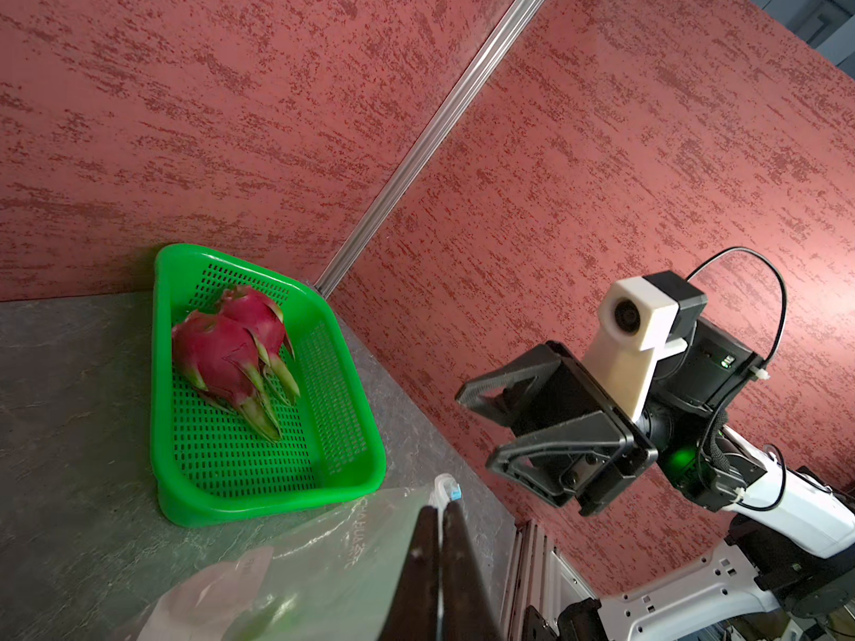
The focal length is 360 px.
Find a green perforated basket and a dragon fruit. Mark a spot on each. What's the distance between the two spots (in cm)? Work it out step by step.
Green perforated basket: at (227, 475), depth ≈ 42.6 cm
Dragon fruit: at (217, 359), depth ≈ 43.7 cm
Difference across the image ≈ 12.9 cm
Depth difference = 43.7 - 42.6 = 1.1 cm
Total distance = √(difference across the image² + depth difference²) = √(12.9² + 1.1²) = 12.9 cm
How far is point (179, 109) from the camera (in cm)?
38.7
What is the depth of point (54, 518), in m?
0.306
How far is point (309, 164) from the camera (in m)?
0.593
